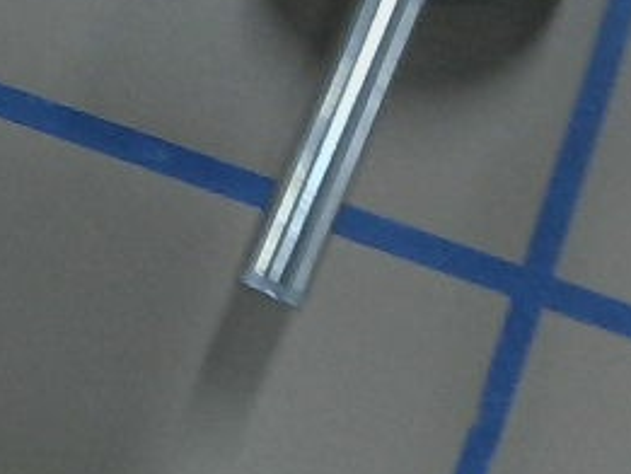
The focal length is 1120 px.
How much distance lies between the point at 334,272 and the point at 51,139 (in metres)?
0.095

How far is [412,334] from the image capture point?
1.122ft

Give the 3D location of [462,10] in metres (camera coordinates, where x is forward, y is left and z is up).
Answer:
(0.345, -0.045, 0.070)

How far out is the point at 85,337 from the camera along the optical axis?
1.092 ft

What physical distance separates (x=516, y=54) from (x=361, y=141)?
7.9cm

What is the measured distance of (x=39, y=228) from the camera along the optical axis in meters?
0.332

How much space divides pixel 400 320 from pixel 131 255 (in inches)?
3.27

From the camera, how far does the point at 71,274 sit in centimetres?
33.3

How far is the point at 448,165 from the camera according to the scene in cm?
34.4

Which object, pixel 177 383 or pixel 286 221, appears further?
pixel 177 383

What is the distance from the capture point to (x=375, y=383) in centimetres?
34.1

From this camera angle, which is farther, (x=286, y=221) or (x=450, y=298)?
(x=450, y=298)

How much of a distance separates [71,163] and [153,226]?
3.1 centimetres

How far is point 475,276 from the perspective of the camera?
34.4cm

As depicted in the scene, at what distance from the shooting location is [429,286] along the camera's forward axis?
0.343m

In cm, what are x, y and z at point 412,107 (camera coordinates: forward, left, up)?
(34.3, -2.9, 4.0)

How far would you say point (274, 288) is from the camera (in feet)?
0.923

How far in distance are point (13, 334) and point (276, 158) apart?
0.095 metres

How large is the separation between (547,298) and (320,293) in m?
0.069

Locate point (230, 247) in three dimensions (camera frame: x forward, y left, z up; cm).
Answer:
(33.7, 2.6, -0.3)
